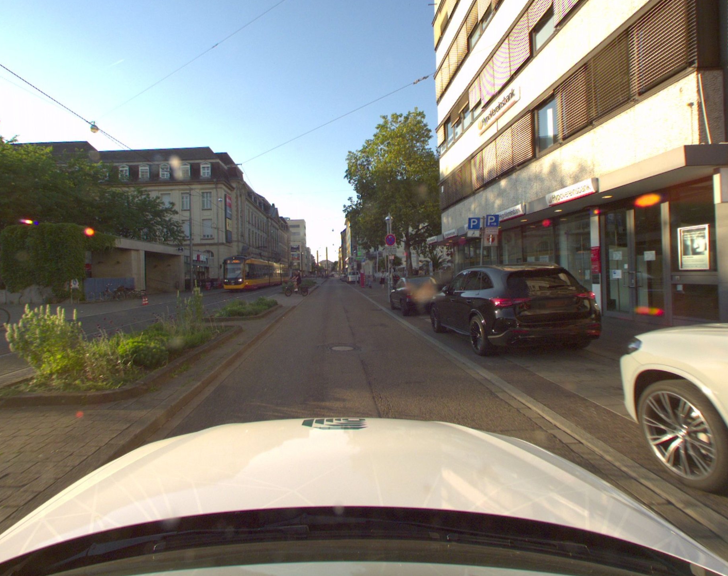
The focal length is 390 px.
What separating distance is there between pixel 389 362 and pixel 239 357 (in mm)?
2801

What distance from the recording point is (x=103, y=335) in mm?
5558

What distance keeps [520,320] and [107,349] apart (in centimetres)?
623

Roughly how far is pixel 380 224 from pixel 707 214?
29.4 m

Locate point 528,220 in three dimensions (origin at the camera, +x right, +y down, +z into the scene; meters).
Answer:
(5.74, -2.35, 14.22)

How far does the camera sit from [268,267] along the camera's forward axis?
158ft

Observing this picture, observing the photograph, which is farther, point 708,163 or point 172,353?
point 708,163

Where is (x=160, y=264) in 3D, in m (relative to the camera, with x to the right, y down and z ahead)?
(-22.53, -2.47, 40.53)

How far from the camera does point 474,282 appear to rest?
770 cm

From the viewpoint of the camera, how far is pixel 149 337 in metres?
6.24

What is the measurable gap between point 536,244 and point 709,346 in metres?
15.7

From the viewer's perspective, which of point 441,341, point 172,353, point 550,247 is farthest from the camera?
point 550,247

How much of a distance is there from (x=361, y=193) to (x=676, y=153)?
1403 inches

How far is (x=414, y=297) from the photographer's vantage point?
13.4 meters

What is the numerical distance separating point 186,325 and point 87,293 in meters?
21.0

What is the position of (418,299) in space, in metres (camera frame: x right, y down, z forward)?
(1.79, 0.40, 13.62)

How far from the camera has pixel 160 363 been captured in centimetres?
563

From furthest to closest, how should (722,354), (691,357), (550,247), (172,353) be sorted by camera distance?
(550,247) > (172,353) > (691,357) > (722,354)

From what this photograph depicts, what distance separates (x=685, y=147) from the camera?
313 inches

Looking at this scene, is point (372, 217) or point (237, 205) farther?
point (237, 205)

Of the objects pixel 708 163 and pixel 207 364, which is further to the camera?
pixel 708 163

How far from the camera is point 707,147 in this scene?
23.1ft

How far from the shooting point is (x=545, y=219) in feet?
45.4
